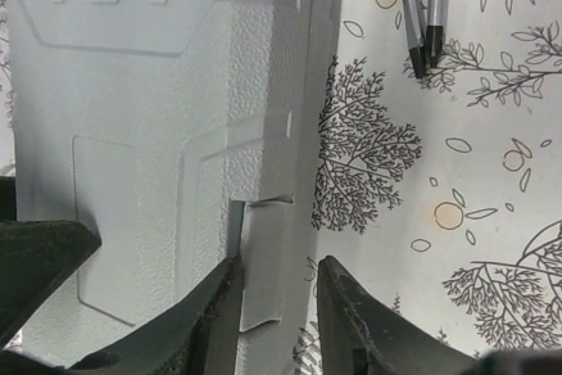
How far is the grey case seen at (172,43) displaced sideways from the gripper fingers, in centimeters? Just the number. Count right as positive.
-3.2
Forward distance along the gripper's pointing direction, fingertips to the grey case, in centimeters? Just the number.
5.0
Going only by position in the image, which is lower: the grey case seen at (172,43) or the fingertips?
the fingertips
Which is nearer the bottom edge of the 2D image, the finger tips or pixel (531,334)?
pixel (531,334)
